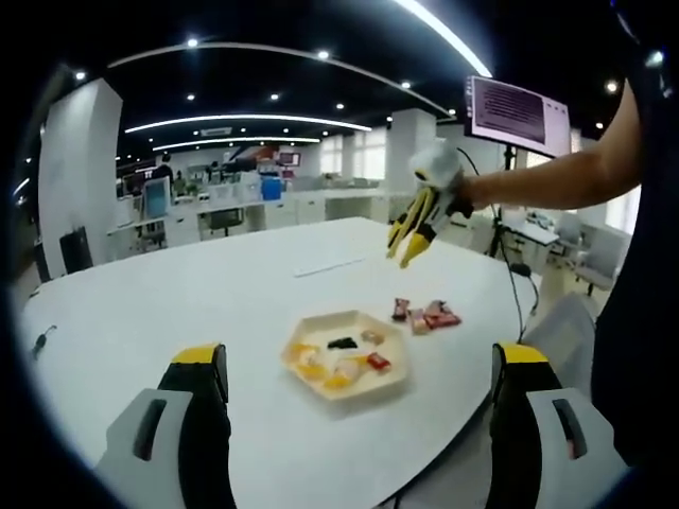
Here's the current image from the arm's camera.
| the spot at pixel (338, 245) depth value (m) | 0.97 |
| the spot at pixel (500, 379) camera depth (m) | 0.07 |
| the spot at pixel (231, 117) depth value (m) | 3.95 |
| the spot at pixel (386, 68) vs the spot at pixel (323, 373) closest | spot at pixel (323, 373) |
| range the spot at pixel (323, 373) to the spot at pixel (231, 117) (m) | 5.69 |
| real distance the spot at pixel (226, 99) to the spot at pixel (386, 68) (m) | 3.28 |
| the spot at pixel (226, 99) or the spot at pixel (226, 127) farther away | spot at pixel (226, 127) |
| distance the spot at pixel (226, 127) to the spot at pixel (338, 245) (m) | 6.33 |
